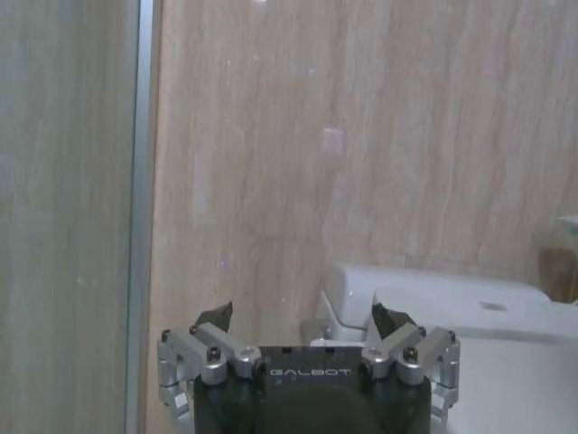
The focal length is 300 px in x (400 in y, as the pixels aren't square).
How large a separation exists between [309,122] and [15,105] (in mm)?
561

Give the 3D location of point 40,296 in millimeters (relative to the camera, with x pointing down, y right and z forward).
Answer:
(111, -497, 582)

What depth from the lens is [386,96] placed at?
0.655 meters

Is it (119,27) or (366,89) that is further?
(366,89)

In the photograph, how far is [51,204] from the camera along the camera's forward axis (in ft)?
1.871

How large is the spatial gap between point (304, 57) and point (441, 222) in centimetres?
43.3

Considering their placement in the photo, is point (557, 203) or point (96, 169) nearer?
point (96, 169)

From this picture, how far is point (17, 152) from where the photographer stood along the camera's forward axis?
21.96 inches

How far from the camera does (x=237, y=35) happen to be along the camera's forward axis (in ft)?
1.980

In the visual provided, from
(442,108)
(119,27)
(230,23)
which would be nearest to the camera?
(119,27)

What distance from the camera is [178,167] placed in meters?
0.598

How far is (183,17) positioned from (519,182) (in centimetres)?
82.0

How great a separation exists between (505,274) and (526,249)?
0.073 metres

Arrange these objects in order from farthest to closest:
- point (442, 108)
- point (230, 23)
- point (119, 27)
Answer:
point (442, 108), point (230, 23), point (119, 27)

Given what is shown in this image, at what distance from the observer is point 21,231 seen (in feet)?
1.870

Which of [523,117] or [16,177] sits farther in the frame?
[523,117]

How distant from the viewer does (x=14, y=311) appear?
58.1cm

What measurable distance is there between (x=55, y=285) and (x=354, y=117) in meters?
0.667

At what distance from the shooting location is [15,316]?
1.909ft

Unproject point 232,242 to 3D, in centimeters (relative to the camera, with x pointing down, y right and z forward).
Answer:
(3.4, -12.5, 62.3)

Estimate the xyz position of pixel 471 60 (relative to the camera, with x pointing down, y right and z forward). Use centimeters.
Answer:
(-27.4, 41.0, 66.3)

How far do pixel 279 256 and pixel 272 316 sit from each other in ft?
0.329

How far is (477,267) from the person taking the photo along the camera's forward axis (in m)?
0.736
